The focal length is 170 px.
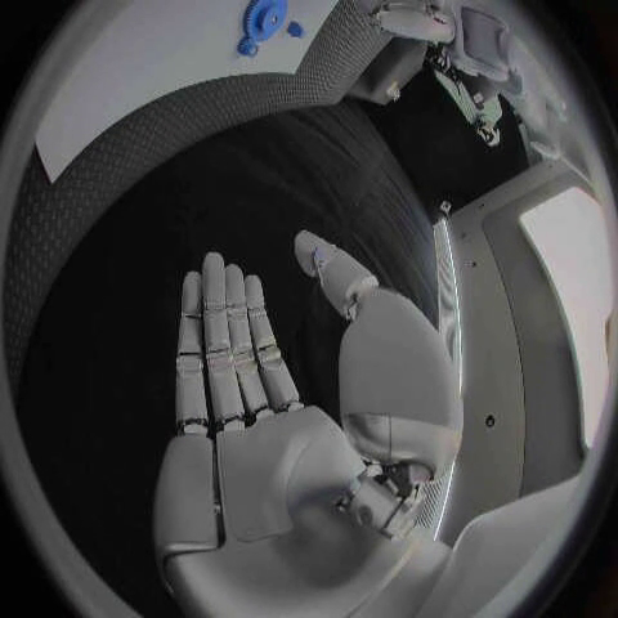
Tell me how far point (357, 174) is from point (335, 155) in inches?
9.55

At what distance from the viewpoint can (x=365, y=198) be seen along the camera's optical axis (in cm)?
122.7

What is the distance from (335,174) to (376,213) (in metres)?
0.450

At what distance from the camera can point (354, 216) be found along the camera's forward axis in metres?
1.073

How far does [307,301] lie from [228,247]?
34.1cm

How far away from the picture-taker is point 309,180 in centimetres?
90.0

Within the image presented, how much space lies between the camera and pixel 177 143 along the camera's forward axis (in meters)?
0.162

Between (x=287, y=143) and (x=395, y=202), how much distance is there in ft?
4.446

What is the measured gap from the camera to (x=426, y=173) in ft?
7.081

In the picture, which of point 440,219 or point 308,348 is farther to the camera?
point 440,219

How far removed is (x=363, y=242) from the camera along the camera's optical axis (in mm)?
1061

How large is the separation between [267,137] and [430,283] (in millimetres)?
2029

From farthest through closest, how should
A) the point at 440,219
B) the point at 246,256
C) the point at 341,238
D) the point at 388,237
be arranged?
the point at 440,219, the point at 388,237, the point at 341,238, the point at 246,256

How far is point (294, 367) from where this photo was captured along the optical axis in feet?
1.958

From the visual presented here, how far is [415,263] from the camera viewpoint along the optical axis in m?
1.550

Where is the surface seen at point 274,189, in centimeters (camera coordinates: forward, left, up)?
(74.0, 13.9, 45.4)

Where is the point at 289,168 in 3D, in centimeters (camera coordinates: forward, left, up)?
(83.4, 8.5, 62.5)

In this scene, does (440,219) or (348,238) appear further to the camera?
(440,219)

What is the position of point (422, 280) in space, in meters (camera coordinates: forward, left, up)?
(1.589, -1.260, 0.255)

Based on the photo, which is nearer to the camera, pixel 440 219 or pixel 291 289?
pixel 291 289

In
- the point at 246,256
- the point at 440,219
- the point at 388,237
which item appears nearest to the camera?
the point at 246,256

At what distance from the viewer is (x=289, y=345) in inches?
23.99

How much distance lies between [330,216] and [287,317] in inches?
22.46
